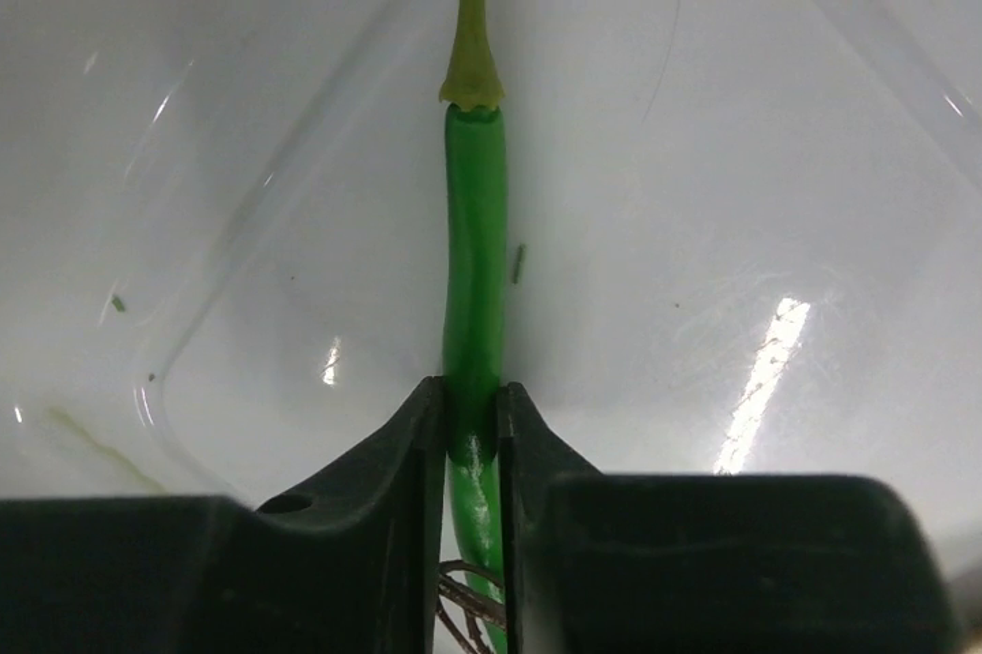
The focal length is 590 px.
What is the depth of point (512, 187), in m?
0.128
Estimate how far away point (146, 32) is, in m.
0.122
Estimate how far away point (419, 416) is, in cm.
11.8
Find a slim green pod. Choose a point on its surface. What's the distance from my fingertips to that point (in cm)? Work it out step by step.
Where the fingertips would meet: at (474, 398), depth ~ 14.9 cm
Slim green pod: at (475, 245), depth ~ 12.6 cm
Forward = object depth - fingertip depth = 12.6 - 14.9 = -2.3 cm
Right of the fingertips ~ 0.1 cm
Down from the fingertips ~ -3.5 cm
Total distance = sqrt(forward**2 + right**2 + down**2) = sqrt((-2.3)**2 + 0.1**2 + (-3.5)**2) = 4.2 cm
